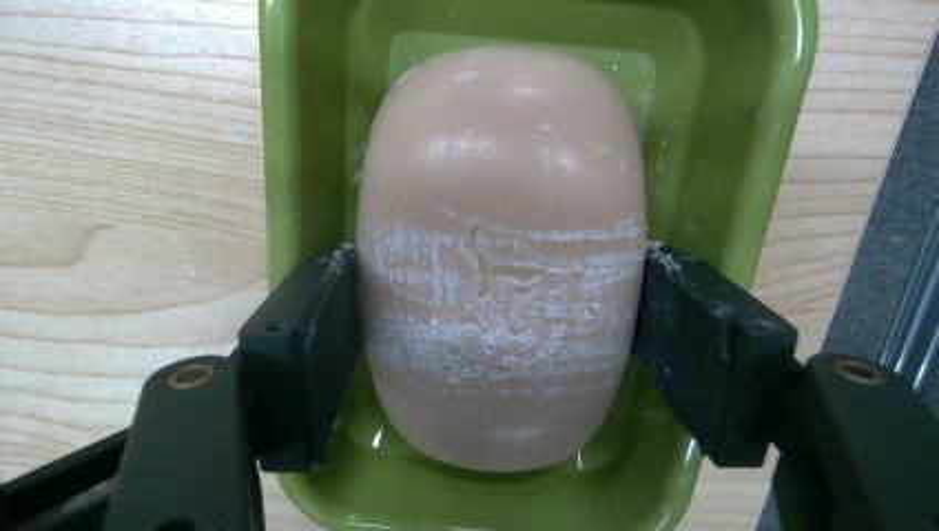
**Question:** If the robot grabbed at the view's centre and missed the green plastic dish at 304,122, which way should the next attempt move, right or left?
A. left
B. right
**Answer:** A

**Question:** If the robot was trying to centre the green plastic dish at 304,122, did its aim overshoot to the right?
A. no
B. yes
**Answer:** B

